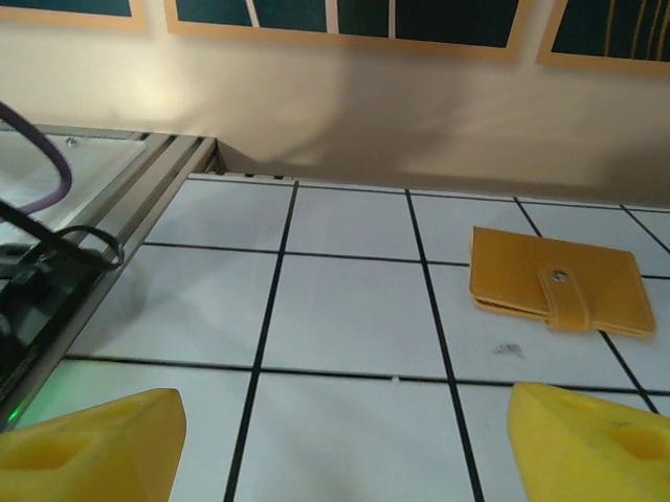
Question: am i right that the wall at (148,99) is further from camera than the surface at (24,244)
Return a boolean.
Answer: true

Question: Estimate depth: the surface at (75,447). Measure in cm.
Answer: ~7 cm

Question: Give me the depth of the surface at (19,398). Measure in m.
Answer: ~0.19 m

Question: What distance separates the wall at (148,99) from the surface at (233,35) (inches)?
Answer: ~5 in

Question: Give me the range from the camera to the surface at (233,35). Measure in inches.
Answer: ~15 in

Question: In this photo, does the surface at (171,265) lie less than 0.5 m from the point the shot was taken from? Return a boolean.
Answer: true

